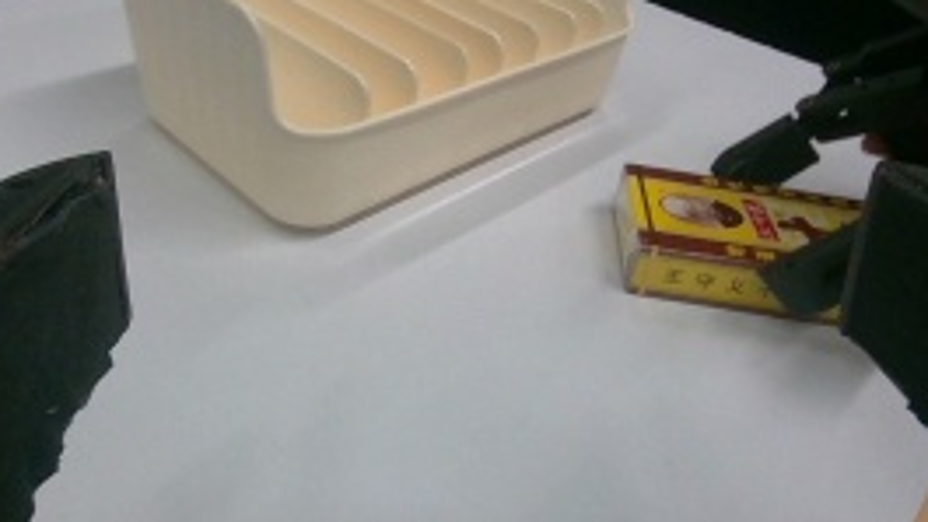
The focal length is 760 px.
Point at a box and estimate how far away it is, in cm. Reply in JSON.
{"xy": [705, 225], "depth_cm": 29.1}
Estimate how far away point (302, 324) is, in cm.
25.8
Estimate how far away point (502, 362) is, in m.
0.25
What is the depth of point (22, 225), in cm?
6.9
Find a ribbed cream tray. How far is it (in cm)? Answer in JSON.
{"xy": [316, 68], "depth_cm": 29.6}
